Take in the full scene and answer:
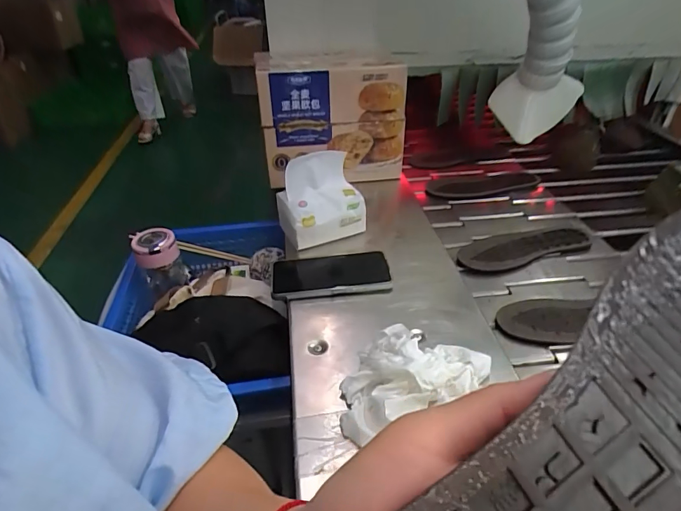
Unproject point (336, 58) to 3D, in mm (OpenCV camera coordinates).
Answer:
(-8, -377, 805)

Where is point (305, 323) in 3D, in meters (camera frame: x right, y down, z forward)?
(-0.044, 0.087, 0.537)

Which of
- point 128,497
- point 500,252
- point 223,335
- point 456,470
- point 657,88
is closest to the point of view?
point 456,470

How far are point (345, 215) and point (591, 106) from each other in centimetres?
77.3

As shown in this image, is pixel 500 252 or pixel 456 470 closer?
pixel 456 470

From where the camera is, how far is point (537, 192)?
931 mm

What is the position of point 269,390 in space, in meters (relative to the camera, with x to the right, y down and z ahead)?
(-0.087, 0.166, 0.517)

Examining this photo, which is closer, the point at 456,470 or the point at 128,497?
the point at 456,470

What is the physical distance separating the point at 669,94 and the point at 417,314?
3.366 feet

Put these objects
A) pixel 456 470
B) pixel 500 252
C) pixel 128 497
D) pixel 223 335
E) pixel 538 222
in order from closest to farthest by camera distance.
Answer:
pixel 456 470 < pixel 128 497 < pixel 223 335 < pixel 500 252 < pixel 538 222

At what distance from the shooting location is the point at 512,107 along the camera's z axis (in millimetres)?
822

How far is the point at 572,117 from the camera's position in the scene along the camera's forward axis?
1050mm

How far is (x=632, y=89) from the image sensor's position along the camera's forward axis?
41.63 inches

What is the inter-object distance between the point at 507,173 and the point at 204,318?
0.780 metres

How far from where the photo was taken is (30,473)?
153 mm

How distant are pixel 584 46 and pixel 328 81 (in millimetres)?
658

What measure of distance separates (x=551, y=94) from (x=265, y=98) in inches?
21.28

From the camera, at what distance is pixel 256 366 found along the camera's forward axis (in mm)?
534

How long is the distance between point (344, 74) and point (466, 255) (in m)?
0.371

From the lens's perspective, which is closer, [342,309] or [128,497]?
[128,497]

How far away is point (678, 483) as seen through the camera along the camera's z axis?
126 mm

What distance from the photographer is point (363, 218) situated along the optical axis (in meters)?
0.674

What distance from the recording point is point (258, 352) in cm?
53.4
